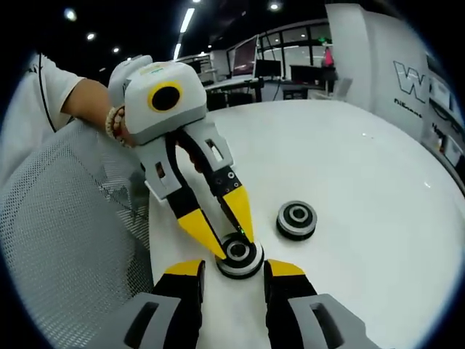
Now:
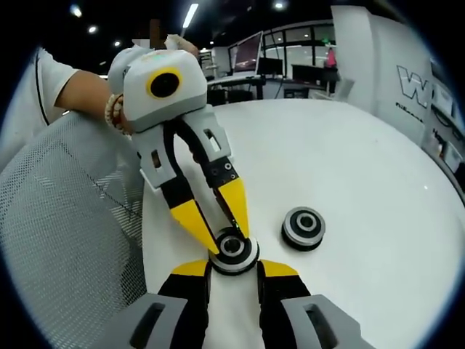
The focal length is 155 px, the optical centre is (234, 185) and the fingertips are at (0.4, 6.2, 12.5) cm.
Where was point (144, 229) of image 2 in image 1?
[151, 235]
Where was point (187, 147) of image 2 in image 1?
[188, 156]
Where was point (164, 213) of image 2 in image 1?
[170, 220]
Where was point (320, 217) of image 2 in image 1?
[312, 210]
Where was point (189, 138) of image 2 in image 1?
[190, 148]
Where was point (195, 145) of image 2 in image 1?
[197, 154]
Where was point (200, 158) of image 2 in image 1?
[203, 167]
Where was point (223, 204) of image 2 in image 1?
[228, 211]
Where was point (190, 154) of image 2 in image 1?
[192, 163]
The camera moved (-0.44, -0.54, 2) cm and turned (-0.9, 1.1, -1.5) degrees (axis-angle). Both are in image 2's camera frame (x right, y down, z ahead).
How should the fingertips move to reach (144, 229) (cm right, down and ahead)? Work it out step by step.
Same point in image 1: (151, 235)
Lens distortion: too large to triangulate
Estimated depth ≈ 15.7 cm
Right of the camera ≈ -10.9 cm
Down from the camera ≈ 5.3 cm
From the fingertips = (right, down, depth) - fingertips = (-10.9, 5.3, 15.7) - (0.4, 6.2, 12.5) = (-11.3, -0.9, 3.2) cm
Would closing now pinch that exact spot? no
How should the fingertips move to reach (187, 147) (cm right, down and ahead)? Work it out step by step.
Same point in image 1: (188, 156)
Lens distortion: small
With the camera's turn undone = (188, 156) rotated by (0.9, -1.1, 1.5) degrees = (185, 152)
Shift in y = 152 - 147 = 5 px, too small to triangulate
Estimated depth ≈ 30.2 cm
Right of the camera ≈ -9.9 cm
Down from the camera ≈ -7.9 cm
From the fingertips = (right, down, depth) - fingertips = (-9.9, -7.9, 30.2) - (0.4, 6.2, 12.5) = (-10.3, -14.1, 17.7) cm
Would closing now pinch that exact spot? no
